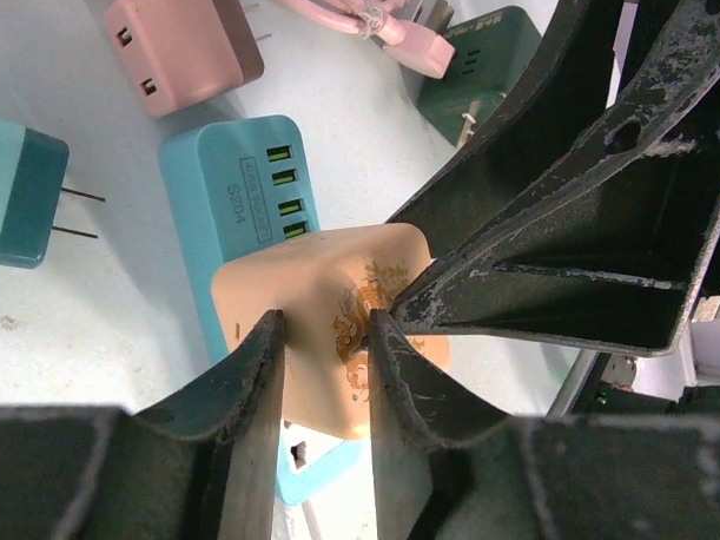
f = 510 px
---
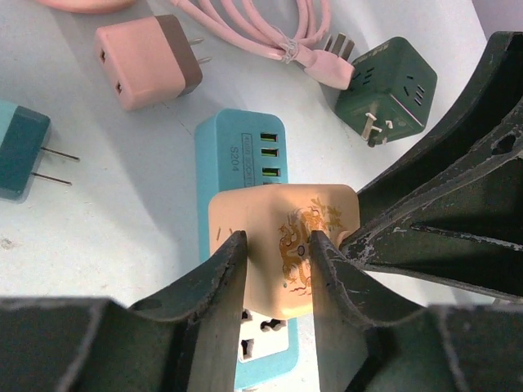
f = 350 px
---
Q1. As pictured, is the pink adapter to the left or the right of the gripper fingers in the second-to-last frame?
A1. Left

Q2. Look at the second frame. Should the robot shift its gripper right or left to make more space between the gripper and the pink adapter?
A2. Right

